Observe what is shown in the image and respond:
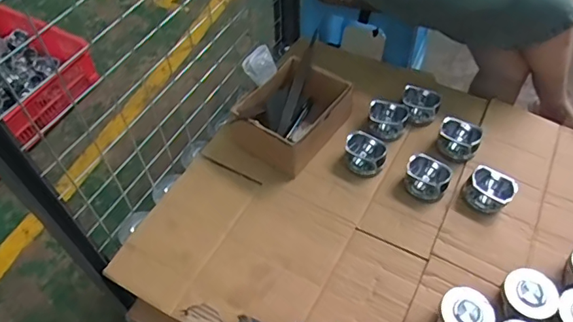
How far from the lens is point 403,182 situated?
868 mm

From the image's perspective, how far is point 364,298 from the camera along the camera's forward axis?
757mm

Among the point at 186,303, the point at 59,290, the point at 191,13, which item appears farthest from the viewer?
the point at 191,13

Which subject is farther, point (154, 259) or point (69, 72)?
point (69, 72)

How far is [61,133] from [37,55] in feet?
0.869

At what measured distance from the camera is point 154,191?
2.921 feet

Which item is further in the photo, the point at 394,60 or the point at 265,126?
the point at 394,60

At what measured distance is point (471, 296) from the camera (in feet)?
2.286

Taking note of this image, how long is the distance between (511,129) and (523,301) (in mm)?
351

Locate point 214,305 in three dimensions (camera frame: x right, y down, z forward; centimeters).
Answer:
(-11.2, 22.5, 75.5)

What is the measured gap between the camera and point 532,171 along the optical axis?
0.882m

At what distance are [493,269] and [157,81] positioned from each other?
1.122m

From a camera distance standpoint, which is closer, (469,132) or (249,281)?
(249,281)

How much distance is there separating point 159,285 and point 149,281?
0.018 meters

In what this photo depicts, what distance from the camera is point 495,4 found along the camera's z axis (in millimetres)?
861

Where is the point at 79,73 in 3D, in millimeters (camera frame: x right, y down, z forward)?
(-610, -257, 1427)

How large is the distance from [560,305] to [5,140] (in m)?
0.760

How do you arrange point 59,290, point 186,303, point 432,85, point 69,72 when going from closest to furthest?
point 186,303 → point 432,85 → point 59,290 → point 69,72

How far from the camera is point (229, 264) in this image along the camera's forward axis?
2.607 feet

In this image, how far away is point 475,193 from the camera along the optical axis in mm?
834

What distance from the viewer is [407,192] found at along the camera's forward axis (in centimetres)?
86.1

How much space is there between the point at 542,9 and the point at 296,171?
0.507 metres

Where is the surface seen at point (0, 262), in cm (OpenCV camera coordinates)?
(-69.3, 24.6, 117.2)
